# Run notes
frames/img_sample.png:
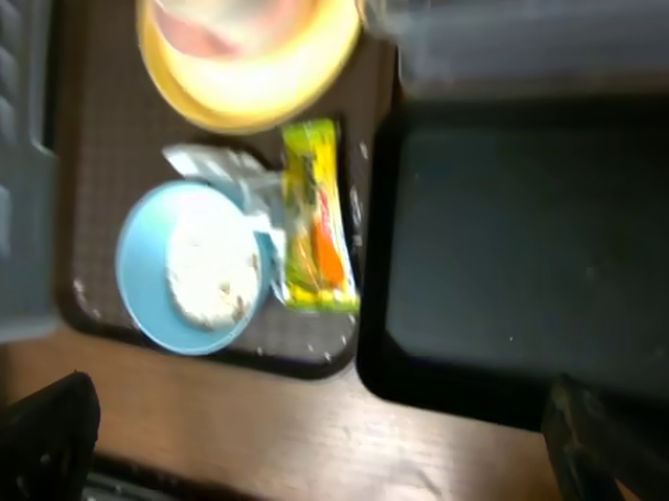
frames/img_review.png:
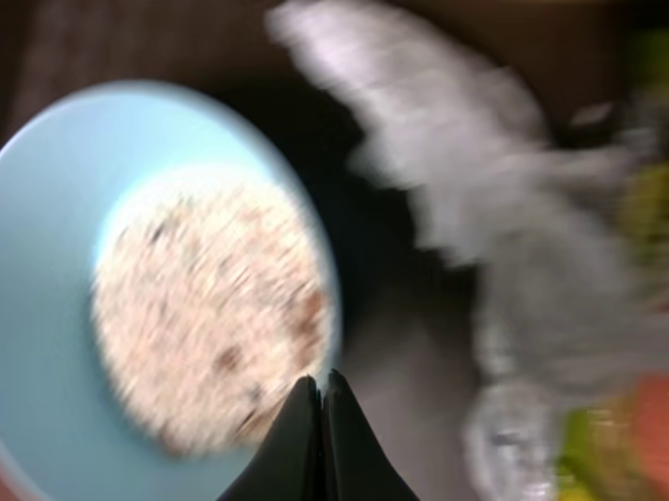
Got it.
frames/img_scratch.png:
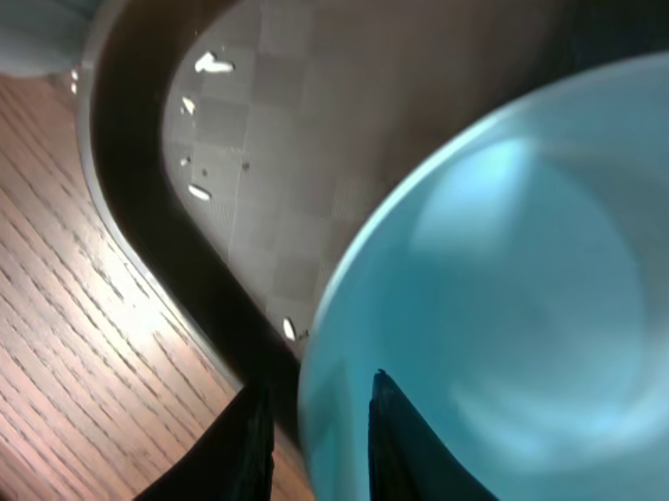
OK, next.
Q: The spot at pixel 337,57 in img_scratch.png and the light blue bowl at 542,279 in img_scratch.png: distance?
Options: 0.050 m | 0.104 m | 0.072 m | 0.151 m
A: 0.072 m
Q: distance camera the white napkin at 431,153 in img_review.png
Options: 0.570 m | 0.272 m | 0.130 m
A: 0.130 m
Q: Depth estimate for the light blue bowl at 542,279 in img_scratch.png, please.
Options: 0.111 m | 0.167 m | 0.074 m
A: 0.111 m
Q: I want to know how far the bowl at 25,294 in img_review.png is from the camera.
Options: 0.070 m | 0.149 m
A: 0.149 m
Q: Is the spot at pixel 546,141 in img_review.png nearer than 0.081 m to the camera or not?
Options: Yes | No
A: No
